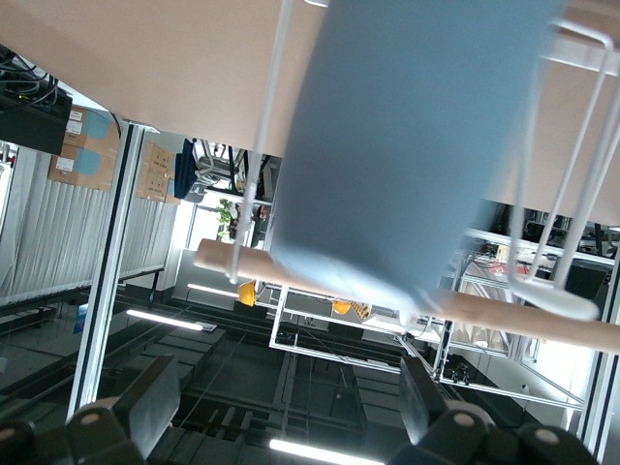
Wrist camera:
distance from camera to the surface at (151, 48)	15.4 inches
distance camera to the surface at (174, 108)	24.7 inches
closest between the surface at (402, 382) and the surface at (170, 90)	the surface at (402, 382)
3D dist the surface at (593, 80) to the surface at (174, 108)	22.5 inches
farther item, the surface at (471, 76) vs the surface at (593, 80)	the surface at (593, 80)
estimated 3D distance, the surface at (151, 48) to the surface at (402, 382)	16.1 inches
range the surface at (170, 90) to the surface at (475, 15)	19.2 inches
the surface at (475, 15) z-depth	5.5 inches
